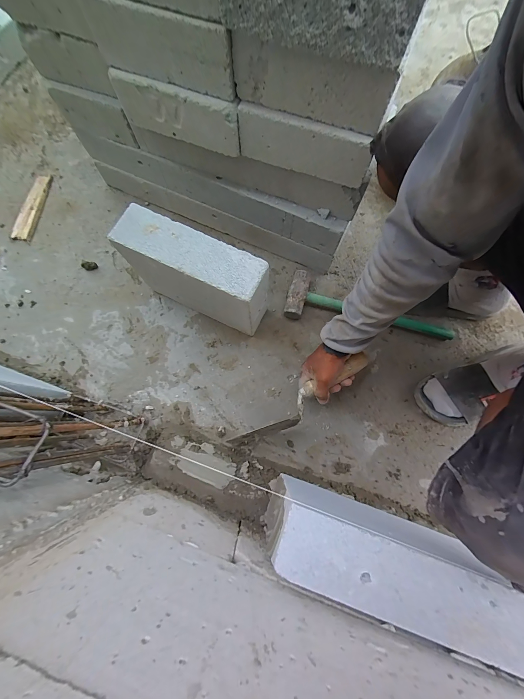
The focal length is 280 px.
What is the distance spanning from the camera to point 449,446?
0.567 metres

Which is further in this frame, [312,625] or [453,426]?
[453,426]

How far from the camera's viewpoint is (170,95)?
0.398m

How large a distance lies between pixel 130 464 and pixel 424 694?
497 millimetres

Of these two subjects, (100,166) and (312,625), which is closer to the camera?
(312,625)

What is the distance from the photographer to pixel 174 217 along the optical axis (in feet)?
2.333

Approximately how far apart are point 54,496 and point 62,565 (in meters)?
0.127

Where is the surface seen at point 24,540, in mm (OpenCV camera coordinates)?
(-214, 171, 258)

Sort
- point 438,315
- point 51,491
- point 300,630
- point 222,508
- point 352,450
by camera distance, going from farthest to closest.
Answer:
1. point 438,315
2. point 352,450
3. point 222,508
4. point 51,491
5. point 300,630

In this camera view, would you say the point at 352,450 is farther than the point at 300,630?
Yes

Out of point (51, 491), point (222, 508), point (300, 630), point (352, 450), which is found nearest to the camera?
point (300, 630)

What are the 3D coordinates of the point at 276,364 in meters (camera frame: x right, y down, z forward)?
(0.030, 0.031, 0.601)

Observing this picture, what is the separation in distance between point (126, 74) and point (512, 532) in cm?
72.1

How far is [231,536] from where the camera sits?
0.424m

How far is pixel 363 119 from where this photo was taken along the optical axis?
351mm

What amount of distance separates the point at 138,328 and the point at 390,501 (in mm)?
624

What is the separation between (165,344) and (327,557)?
1.570ft

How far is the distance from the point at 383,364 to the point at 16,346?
806 mm

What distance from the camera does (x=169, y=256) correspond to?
0.436m

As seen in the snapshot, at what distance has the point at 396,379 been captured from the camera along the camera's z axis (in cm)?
59.6

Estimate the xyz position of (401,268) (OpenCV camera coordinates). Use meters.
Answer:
(0.173, -0.102, 0.347)

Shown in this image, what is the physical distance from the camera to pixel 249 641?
241 mm

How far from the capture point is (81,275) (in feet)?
2.162
